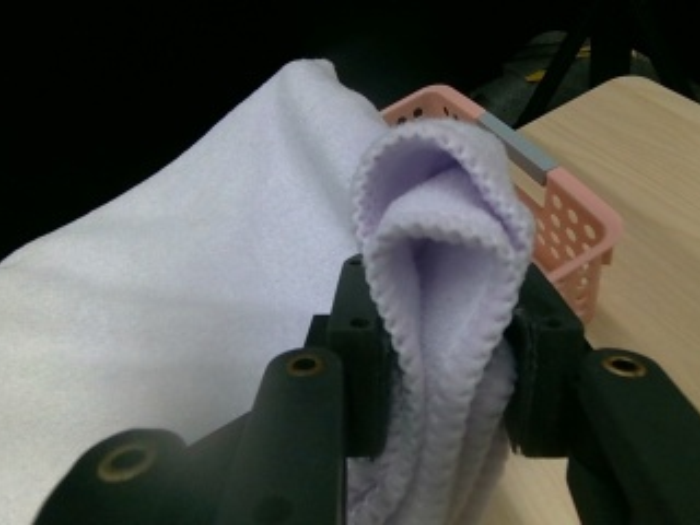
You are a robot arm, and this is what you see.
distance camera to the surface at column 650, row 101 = 15.4 inches
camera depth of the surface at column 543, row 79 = 49.4 inches
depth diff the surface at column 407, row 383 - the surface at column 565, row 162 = -12.0 inches
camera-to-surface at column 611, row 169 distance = 14.2 inches
